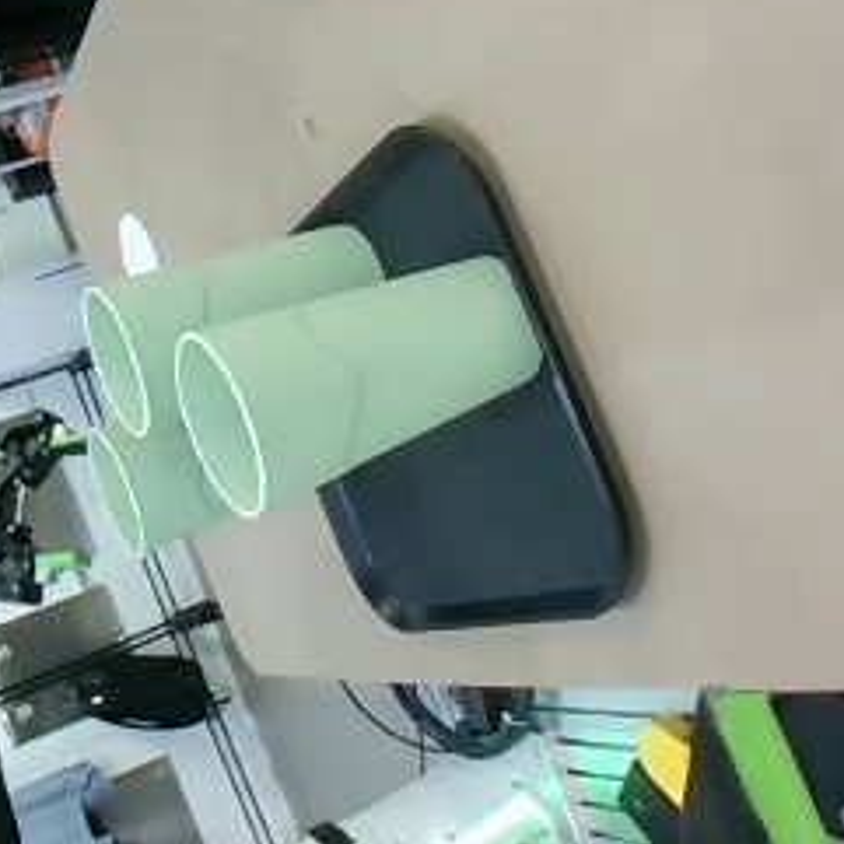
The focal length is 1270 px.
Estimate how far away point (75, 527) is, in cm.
437.0
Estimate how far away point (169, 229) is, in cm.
102.0
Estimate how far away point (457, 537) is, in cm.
74.6
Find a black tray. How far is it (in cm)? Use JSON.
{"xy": [492, 520], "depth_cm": 69.8}
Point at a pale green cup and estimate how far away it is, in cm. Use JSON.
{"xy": [302, 393], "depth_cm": 53.4}
